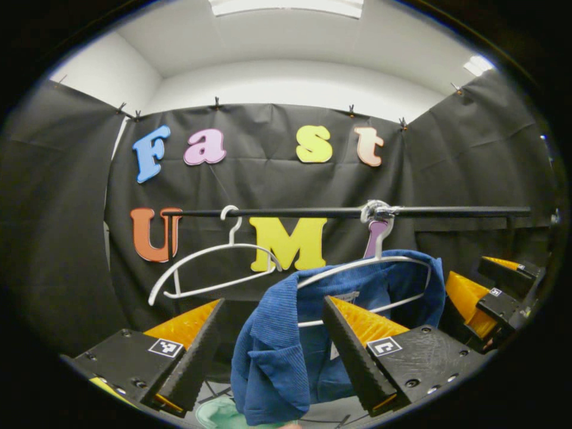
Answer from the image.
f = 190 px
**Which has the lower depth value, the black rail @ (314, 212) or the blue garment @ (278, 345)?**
blue garment

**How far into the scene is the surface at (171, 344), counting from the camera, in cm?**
5.9

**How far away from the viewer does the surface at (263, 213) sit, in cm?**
31.6

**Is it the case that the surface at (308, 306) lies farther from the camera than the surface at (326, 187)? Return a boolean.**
false

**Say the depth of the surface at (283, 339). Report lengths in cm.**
15.1

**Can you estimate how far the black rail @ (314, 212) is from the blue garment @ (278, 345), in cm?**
20.5

